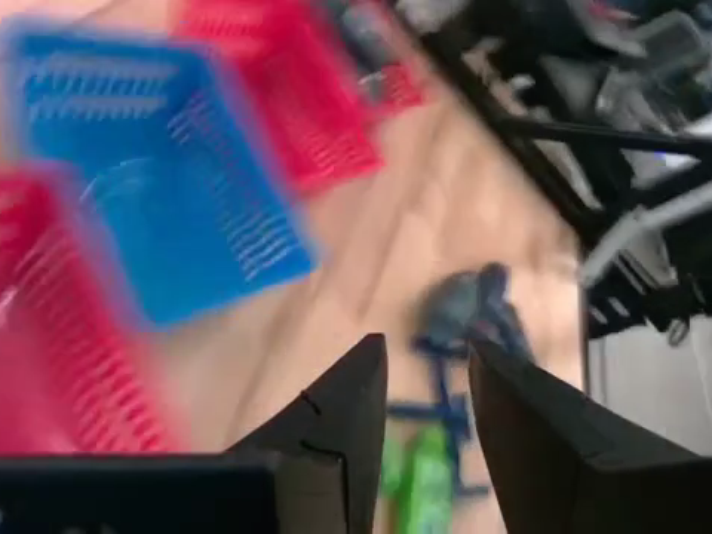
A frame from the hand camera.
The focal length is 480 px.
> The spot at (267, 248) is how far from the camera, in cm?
Around 29.8 cm
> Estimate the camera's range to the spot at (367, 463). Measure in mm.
Around 75 mm
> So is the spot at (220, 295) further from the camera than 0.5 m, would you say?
No
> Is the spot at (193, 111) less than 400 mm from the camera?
Yes
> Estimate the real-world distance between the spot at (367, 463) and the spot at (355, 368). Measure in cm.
Around 1.7 cm
